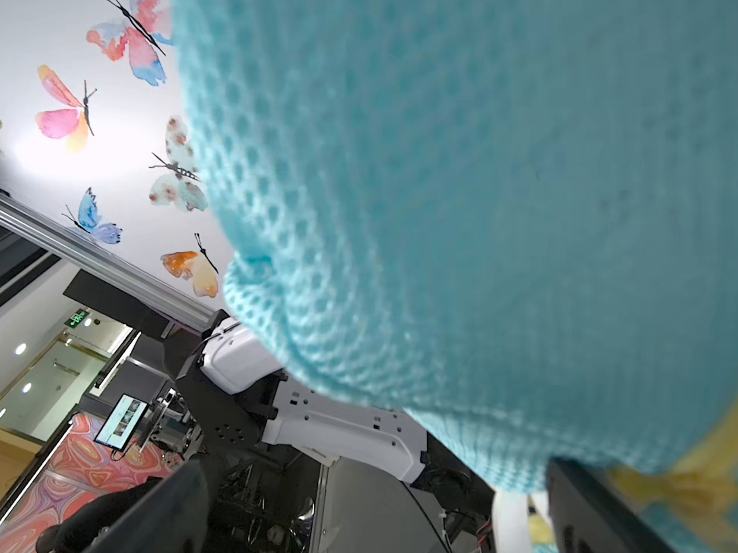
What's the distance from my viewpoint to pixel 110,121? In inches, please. Approximately 24.2 inches.
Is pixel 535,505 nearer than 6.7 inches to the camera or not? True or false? True.
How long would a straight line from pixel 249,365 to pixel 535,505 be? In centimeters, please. Approximately 31.1 centimeters.
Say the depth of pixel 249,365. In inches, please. Approximately 14.5 inches.
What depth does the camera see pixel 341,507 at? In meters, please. Approximately 0.855 meters.
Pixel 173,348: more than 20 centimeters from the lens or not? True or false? True.
